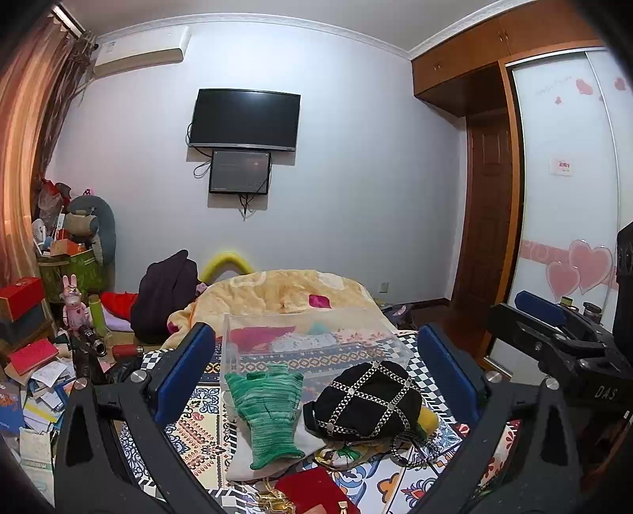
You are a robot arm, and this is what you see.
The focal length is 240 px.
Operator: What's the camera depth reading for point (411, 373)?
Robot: approximately 0.36 m
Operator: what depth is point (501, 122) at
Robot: approximately 1.50 m
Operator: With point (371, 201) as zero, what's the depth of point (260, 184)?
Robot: approximately -0.35 m
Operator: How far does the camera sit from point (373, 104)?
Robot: approximately 1.69 m
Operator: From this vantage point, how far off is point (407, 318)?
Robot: approximately 1.72 m
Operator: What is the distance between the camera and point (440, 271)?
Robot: approximately 2.27 m
